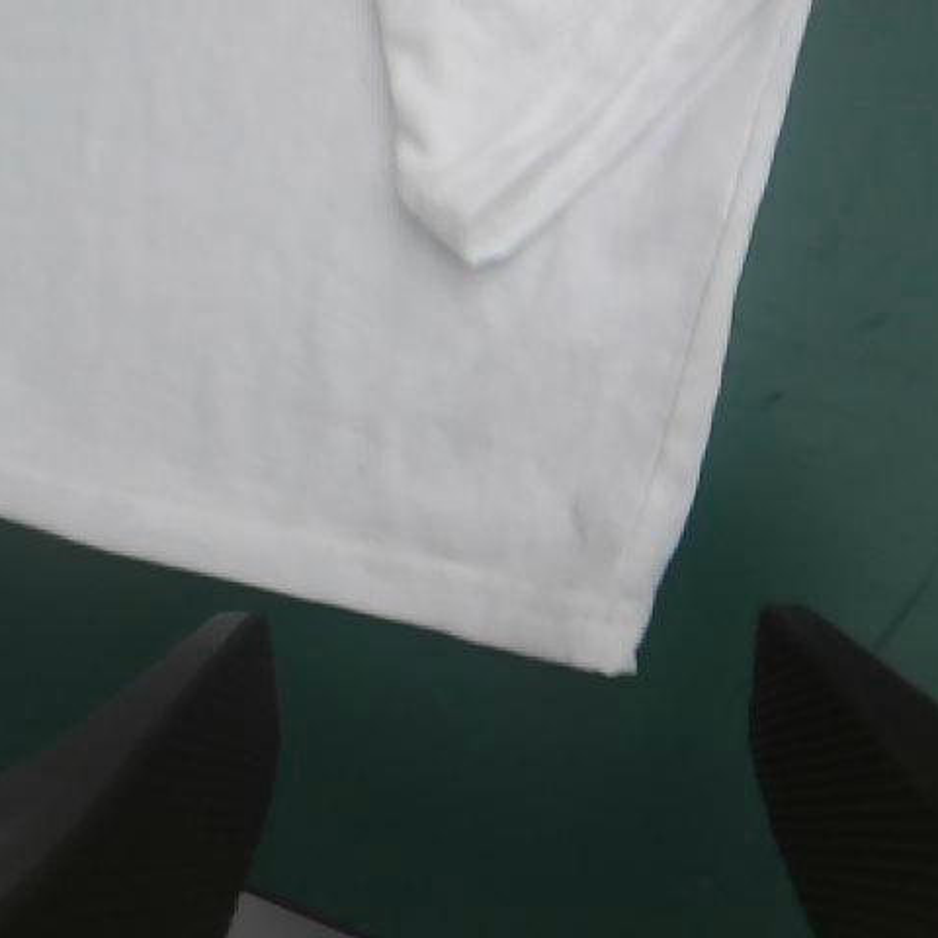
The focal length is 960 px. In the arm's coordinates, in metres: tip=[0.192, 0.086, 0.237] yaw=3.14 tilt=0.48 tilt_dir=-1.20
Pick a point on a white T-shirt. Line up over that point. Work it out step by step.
White T-shirt: at (331, 301)
Spot straight below the gripper: (593, 583)
Gap right in the image ≈ -0.078 m
Gap up in the image ≈ 0.080 m
Image right, in the arm's axes = (cos(yaw), sin(yaw)) = (cos(3.14), sin(3.14)) = (-1.000, 0.002)
Image up, in the arm's axes = (-sin(yaw), cos(yaw)) = (-0.002, -1.000)
Move = gap right · image right + gap up · image up = -0.078 · (-1.000, 0.002) + 0.080 · (-0.002, -1.000) = (0.078, -0.080) m
Target = tip + move = (0.192, 0.086) + (0.078, -0.080) = (0.270, 0.006) m
Length of the move = √(0.078² + (-0.080)²) = 0.112 m
Lined up to begin with (within 0.02 m)? 0.112 ≥ 0.02, so no
